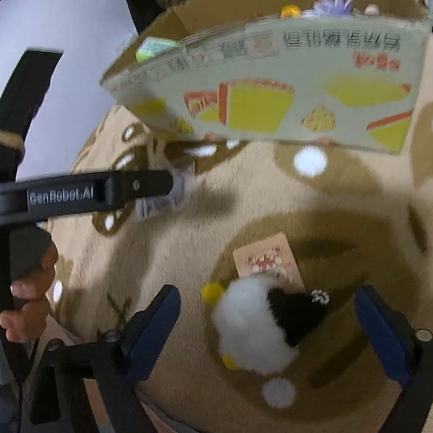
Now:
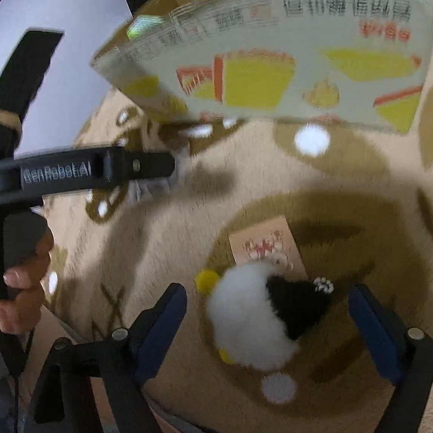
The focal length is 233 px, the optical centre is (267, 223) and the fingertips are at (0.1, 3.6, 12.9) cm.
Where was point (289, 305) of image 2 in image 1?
[288, 314]
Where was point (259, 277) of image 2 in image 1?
[261, 289]
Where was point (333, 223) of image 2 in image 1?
[329, 239]
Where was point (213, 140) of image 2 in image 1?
[217, 160]
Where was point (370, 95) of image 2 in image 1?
[363, 119]
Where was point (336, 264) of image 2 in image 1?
[332, 277]
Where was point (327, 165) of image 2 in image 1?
[325, 185]
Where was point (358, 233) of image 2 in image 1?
[353, 248]
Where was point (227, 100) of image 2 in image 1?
[231, 123]
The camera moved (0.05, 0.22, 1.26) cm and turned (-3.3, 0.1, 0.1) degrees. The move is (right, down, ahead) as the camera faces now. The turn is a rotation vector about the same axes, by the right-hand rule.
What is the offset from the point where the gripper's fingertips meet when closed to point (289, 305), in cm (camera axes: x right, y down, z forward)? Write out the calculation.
In image 1: (288, 314)
Lens distortion: small
With the camera's turn undone = (288, 314) rotated by (3.3, -0.1, -0.1) degrees = (287, 299)
Parallax in y = 299 - 305 = -6 px, too small to triangulate
Estimated depth ≈ 10.7 cm
Right of the camera = (x - centre x) × depth / focal length = (289 - 267) × 10.7 / 233 = 1.0 cm
Down from the camera = (y - centre y) × depth / focal length = (305 - 223) × 10.7 / 233 = 3.8 cm
Offset = (right, down, depth) - fingertips = (1.0, 3.8, 10.7) - (0.1, 3.6, 12.9) = (0.9, 0.2, -2.2) cm
Between the fingers? yes
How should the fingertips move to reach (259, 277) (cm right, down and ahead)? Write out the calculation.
In image 1: (261, 289)
Lens distortion: small
With the camera's turn undone = (261, 289) rotated by (3.3, -0.1, -0.1) degrees = (261, 275)
Parallax in x = 261 - 259 = 2 px, too small to triangulate
Estimated depth ≈ 11.3 cm
Right of the camera = (x - centre x) × depth / focal length = (259 - 267) × 11.3 / 233 = -0.4 cm
Down from the camera = (y - centre y) × depth / focal length = (277 - 223) × 11.3 / 233 = 2.6 cm
Offset = (right, down, depth) - fingertips = (-0.4, 2.6, 11.3) - (0.1, 3.6, 12.9) = (-0.5, -1.0, -1.6) cm
Between the fingers? maybe
